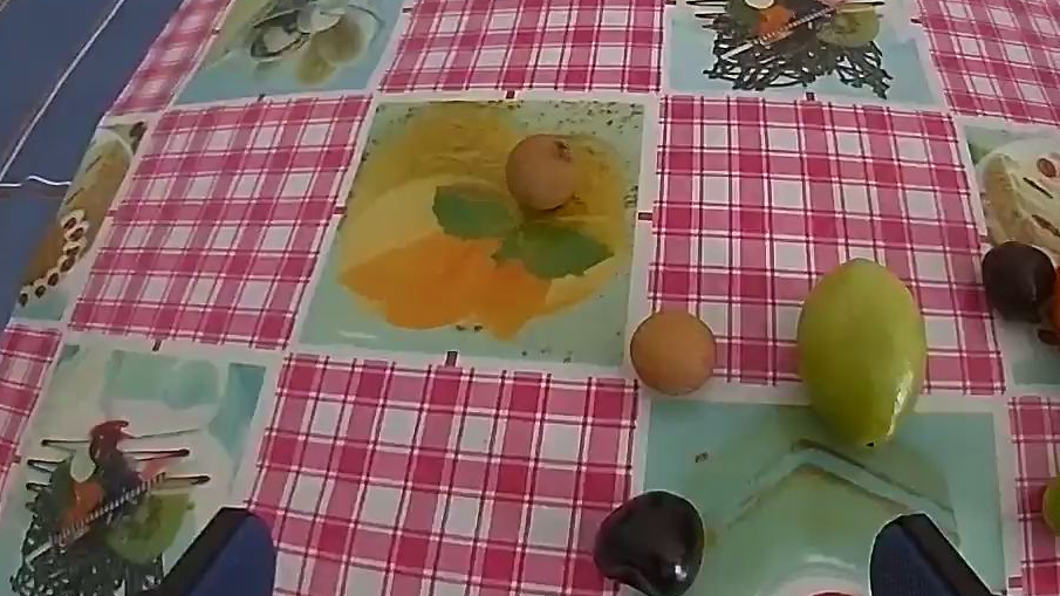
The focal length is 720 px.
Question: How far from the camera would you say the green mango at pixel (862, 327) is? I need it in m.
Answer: Its depth is about 0.18 m.

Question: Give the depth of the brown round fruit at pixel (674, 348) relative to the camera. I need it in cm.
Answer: Its depth is about 20 cm.

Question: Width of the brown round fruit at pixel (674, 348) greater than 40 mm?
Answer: no

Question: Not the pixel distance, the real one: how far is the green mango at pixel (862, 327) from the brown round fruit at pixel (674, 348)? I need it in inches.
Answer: About 2 in apart.

